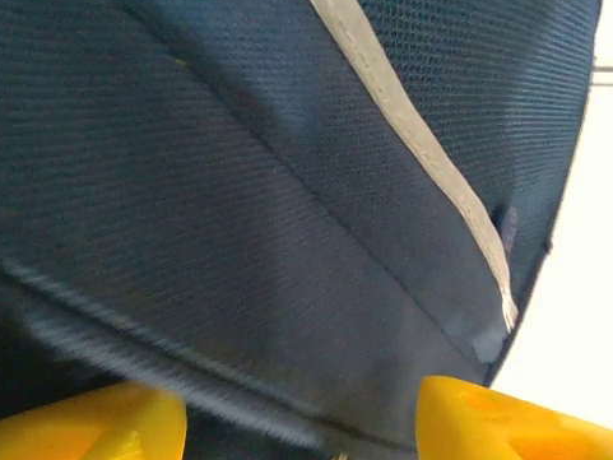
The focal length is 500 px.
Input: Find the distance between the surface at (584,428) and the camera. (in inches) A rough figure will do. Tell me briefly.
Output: The camera is separated from the surface at (584,428) by 3 inches.
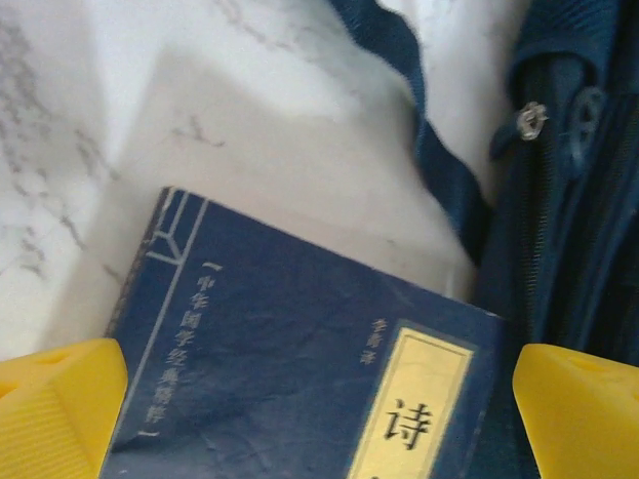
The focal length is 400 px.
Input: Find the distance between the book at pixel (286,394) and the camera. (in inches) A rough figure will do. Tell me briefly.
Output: The camera is separated from the book at pixel (286,394) by 5 inches.
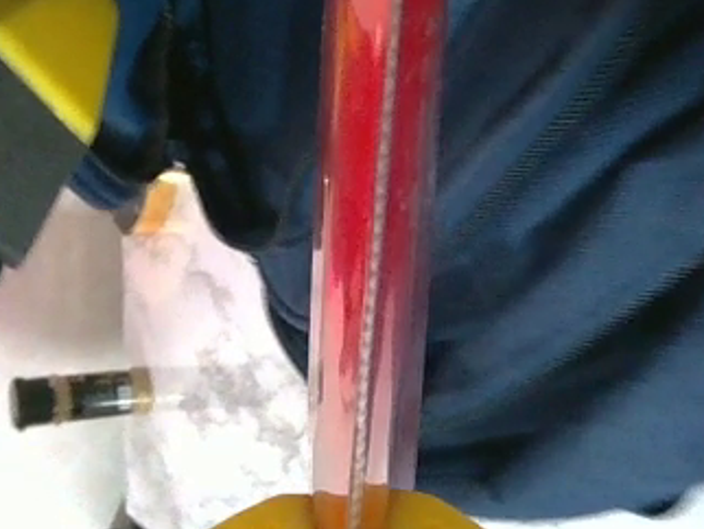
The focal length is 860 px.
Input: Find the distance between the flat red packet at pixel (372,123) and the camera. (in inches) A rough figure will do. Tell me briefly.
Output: The camera is separated from the flat red packet at pixel (372,123) by 3 inches.
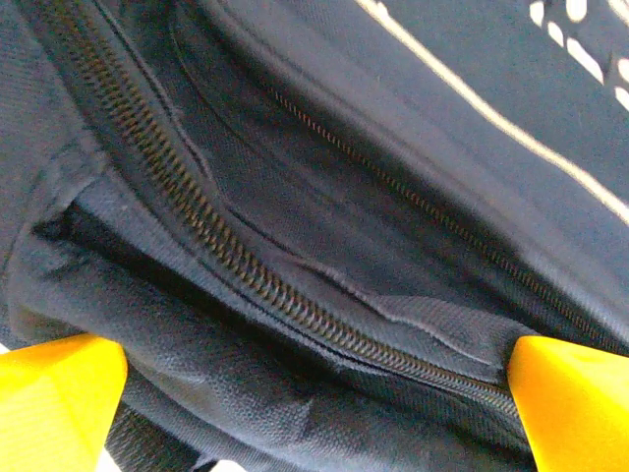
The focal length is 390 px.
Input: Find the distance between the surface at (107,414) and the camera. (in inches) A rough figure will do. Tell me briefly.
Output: The camera is separated from the surface at (107,414) by 4 inches.
